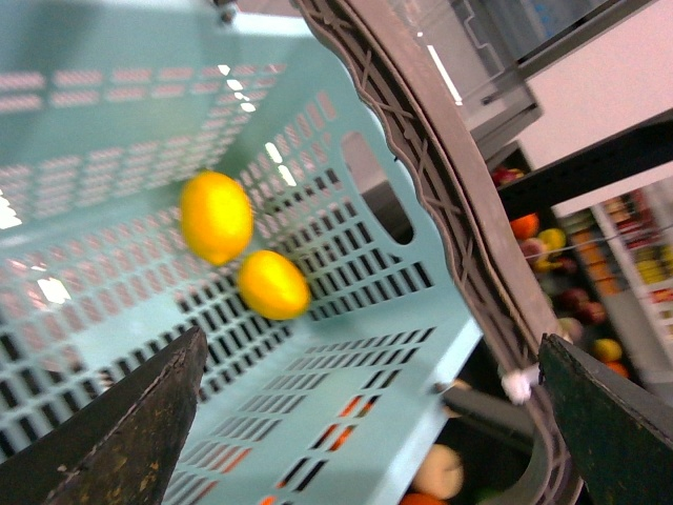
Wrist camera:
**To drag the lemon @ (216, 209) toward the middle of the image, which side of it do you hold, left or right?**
right

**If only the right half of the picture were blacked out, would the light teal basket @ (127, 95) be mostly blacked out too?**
no

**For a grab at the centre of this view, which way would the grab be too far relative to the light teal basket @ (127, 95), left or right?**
right

